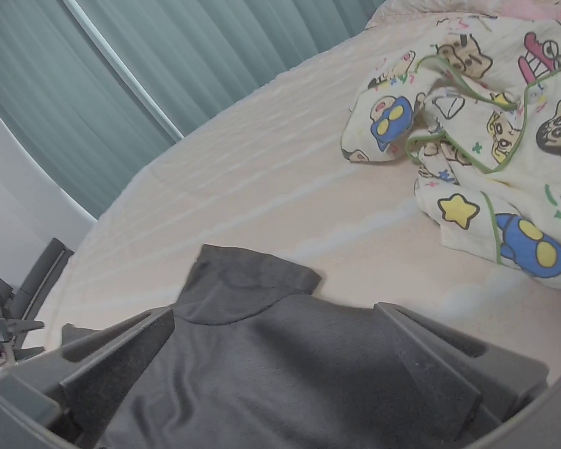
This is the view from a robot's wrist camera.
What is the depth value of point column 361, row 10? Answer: 85.6 cm
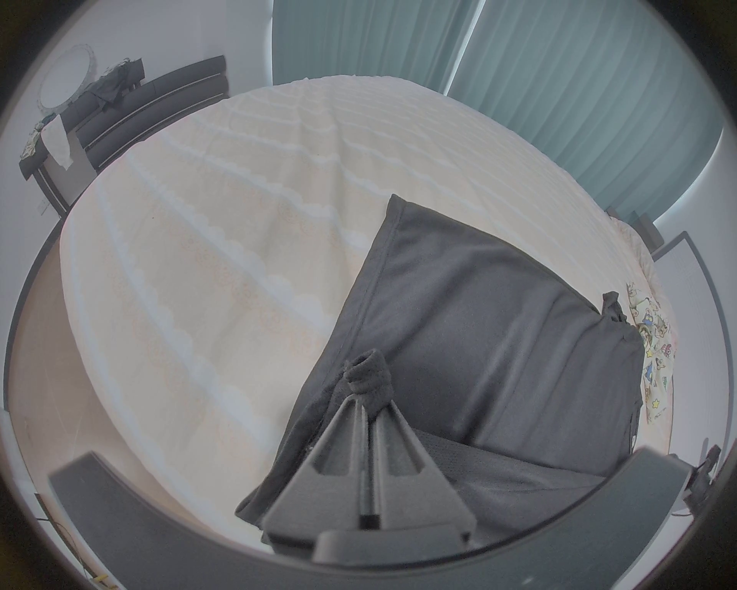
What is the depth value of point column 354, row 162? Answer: 22.2 cm
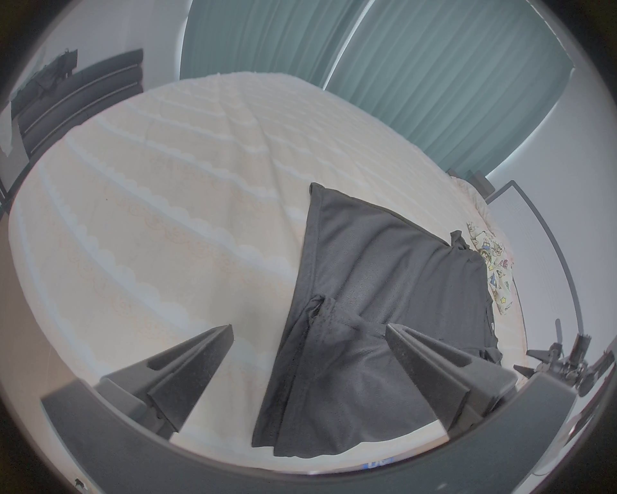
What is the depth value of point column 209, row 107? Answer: 25.7 cm
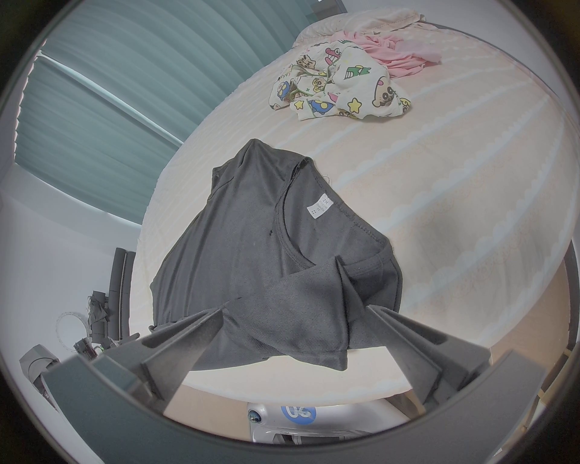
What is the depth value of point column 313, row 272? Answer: 15.6 cm
